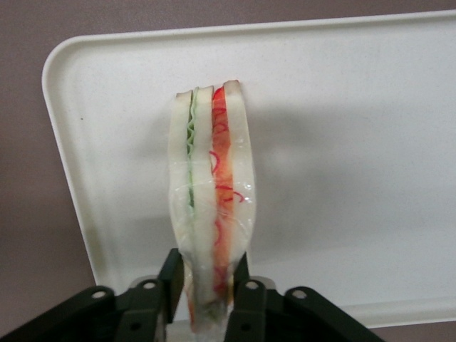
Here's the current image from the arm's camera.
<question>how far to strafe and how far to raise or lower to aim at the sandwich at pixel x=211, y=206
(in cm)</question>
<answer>right 0.3 centimetres / up 4.2 centimetres</answer>
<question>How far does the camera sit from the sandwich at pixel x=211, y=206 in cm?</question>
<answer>13.1 centimetres</answer>
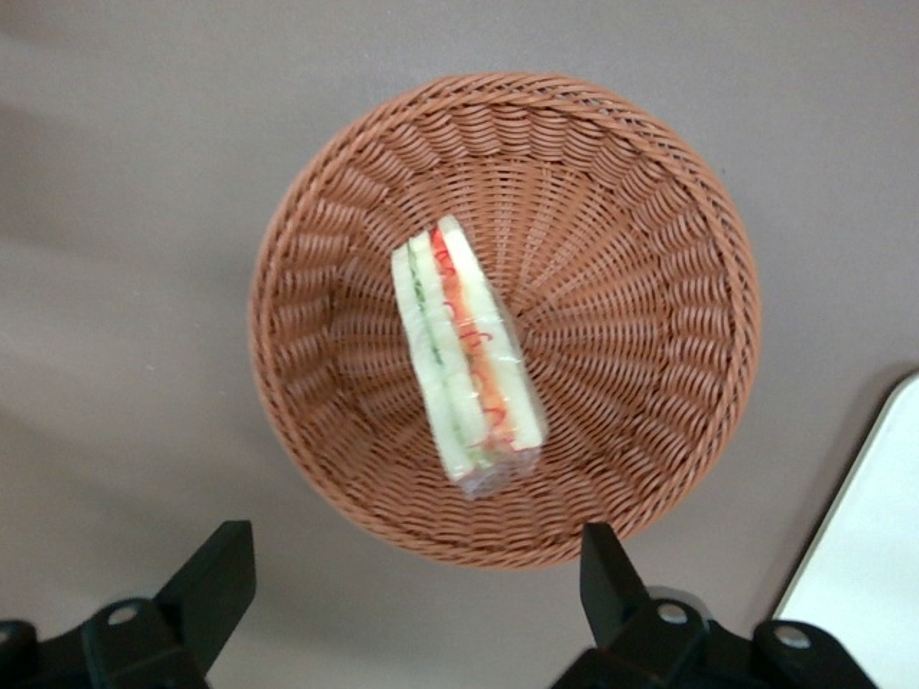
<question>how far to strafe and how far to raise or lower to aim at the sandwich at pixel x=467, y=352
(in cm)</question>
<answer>right 1.5 centimetres / up 3.2 centimetres</answer>
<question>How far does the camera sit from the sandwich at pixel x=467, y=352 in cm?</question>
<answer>28.0 centimetres</answer>
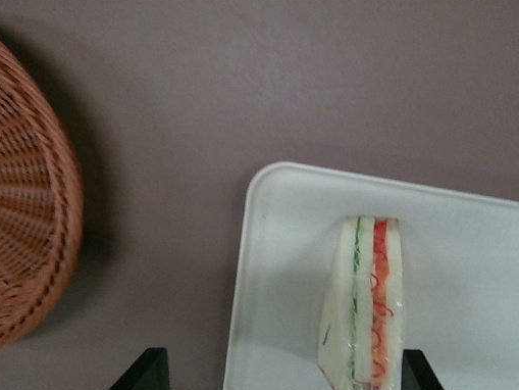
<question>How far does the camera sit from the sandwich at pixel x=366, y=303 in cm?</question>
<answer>30.3 centimetres</answer>
